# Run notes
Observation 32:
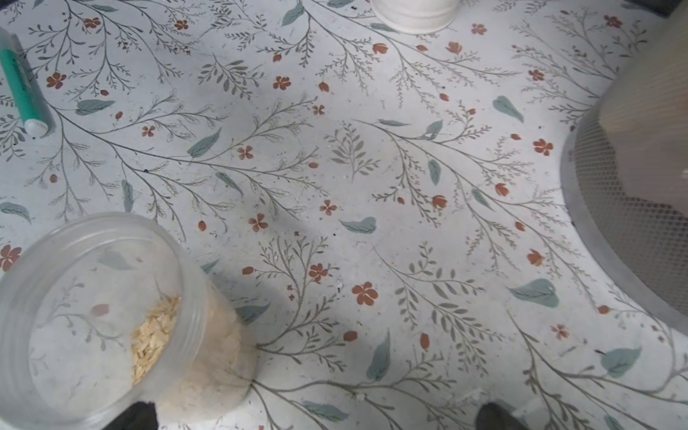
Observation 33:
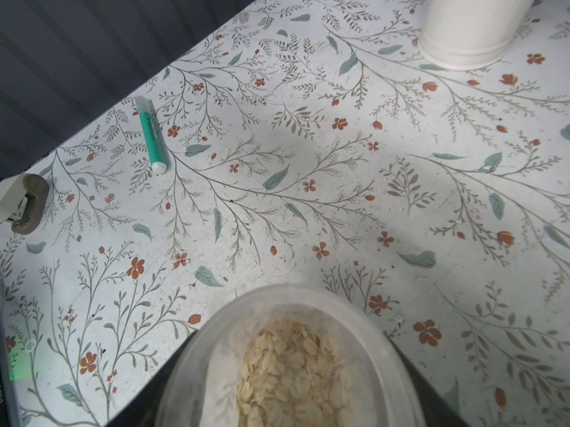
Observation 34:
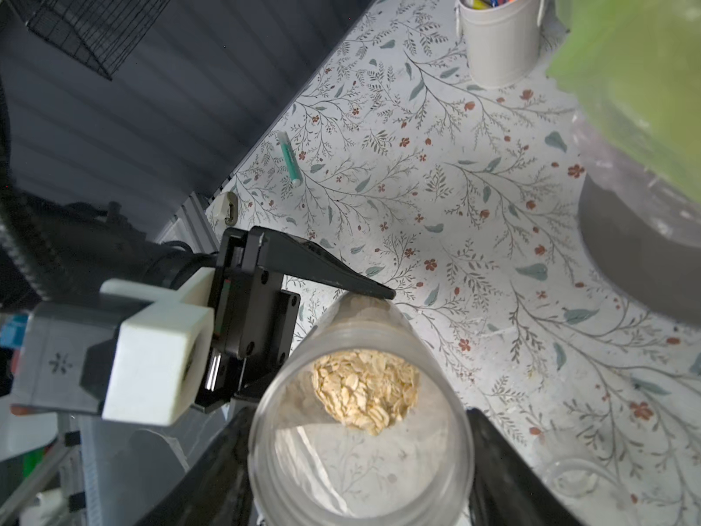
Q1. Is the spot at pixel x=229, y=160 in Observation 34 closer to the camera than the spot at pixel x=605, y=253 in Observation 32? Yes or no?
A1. No.

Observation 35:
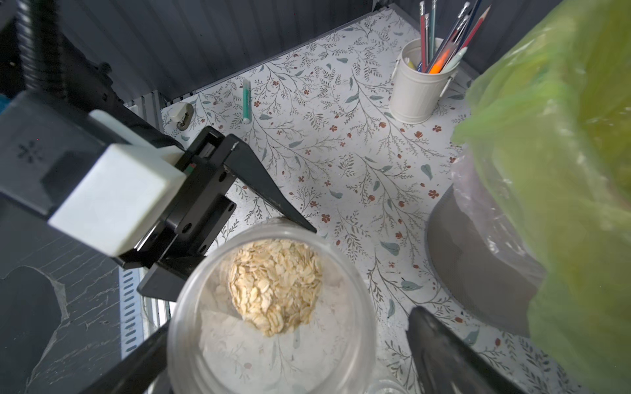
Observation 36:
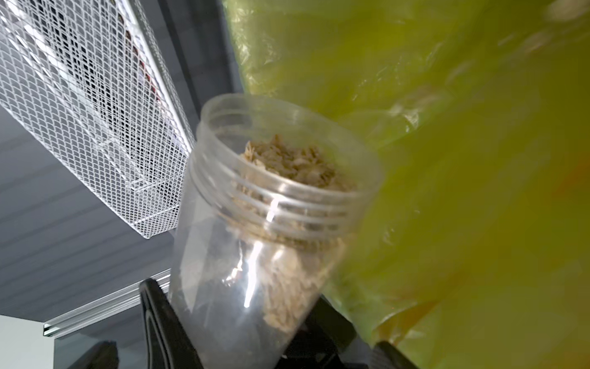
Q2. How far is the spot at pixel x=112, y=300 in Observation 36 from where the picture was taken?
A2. 690 mm.

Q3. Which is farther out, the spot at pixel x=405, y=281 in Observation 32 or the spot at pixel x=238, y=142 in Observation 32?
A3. The spot at pixel x=238, y=142 in Observation 32.

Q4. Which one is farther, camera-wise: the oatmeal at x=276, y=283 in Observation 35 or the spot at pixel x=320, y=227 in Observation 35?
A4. The spot at pixel x=320, y=227 in Observation 35.

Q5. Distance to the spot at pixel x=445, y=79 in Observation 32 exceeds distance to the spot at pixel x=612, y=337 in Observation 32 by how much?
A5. 96 mm.

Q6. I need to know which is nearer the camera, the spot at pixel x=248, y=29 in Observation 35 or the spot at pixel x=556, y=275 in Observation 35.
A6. The spot at pixel x=556, y=275 in Observation 35.

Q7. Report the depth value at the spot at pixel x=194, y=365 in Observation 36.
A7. 92 mm.

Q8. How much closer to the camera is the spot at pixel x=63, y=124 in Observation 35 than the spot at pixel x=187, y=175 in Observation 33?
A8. 206 mm.

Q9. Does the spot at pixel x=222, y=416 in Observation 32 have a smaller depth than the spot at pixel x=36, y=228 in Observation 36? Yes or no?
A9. Yes.

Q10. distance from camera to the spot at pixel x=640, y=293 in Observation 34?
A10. 268 mm.

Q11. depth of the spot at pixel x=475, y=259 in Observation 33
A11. 179 mm.

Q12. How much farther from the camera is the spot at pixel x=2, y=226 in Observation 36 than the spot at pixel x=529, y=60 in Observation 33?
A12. 129 mm.

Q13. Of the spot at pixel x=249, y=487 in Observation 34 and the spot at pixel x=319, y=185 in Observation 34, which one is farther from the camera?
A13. The spot at pixel x=319, y=185 in Observation 34.

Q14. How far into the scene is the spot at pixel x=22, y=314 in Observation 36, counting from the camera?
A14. 575 mm.

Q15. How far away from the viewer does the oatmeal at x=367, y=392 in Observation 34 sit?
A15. 141 mm.

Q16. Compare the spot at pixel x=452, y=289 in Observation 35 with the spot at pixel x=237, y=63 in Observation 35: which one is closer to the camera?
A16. The spot at pixel x=452, y=289 in Observation 35.

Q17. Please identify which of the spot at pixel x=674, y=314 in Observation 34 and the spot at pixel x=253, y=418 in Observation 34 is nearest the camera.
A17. The spot at pixel x=253, y=418 in Observation 34.

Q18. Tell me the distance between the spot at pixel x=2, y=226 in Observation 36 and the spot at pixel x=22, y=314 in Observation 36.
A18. 373 mm.

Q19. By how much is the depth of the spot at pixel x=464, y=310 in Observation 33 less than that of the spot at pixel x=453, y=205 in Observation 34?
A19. 236 mm.

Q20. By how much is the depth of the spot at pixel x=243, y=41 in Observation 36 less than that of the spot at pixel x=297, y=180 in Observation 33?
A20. 52 mm.

